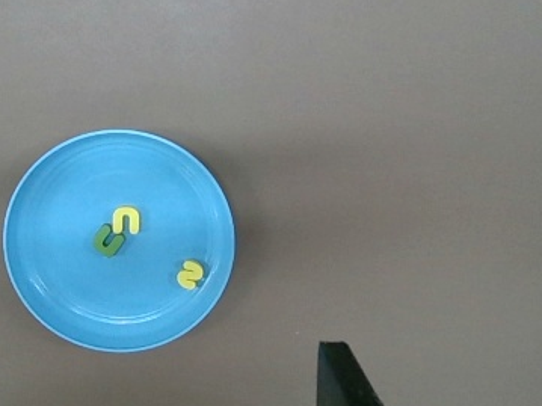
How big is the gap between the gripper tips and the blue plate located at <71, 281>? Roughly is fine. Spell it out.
thirty-eight centimetres
